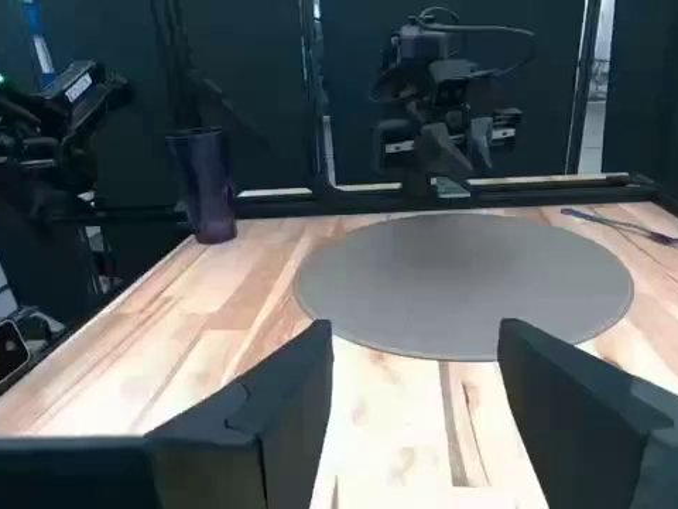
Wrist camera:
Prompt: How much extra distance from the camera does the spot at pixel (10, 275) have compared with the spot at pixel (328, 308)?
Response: 172.7 cm.

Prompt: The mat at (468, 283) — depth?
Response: 49.4 cm.

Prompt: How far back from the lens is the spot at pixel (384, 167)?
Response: 55.5 cm.

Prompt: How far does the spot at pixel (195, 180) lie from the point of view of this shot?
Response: 65.0 cm.

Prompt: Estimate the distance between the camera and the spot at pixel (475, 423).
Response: 30.6 cm.

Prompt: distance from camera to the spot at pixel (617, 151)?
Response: 123.4 cm.

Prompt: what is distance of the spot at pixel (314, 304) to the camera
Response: 48.5 cm.

